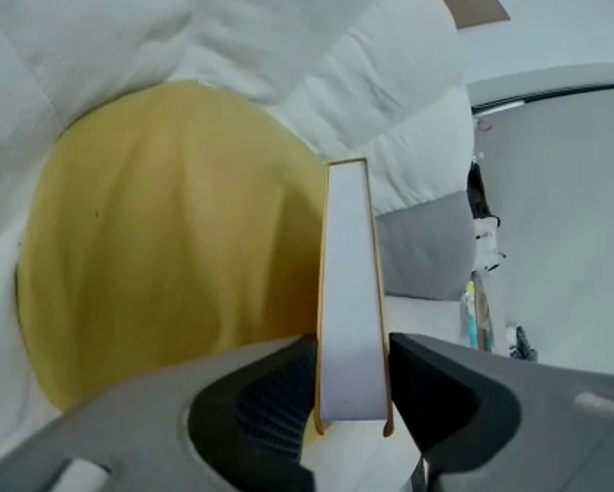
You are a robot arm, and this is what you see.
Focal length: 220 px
Any idea how far the point at 333,28 is from the cushion located at 156,237? 281 mm
Can you tell me which is farther away, the point at 159,265 or the point at 456,93? The point at 456,93
For this image, determine the depth of the cushion located at 156,237. 113 mm
Find the depth of the point at 443,152. 348 mm
What depth would a depth sensor at the camera report for the point at 316,70? 229 mm
the point at 298,150 further than 370 mm from cam
(yes/no) No
